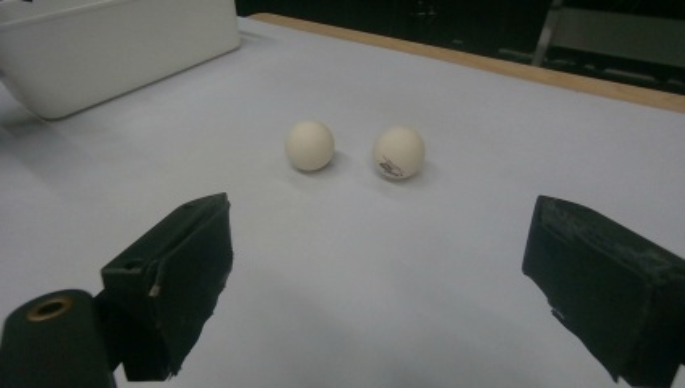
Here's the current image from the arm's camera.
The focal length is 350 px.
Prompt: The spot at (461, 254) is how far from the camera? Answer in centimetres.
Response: 22.1 cm.

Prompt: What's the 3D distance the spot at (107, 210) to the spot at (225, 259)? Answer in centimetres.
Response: 22.9 cm.

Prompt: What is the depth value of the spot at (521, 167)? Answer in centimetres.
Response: 28.4 cm.

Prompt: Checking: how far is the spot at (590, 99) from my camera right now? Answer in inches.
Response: 14.4 in.

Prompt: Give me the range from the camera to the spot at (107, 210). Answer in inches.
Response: 10.3 in.

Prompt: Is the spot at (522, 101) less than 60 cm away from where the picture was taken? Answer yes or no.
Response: Yes.

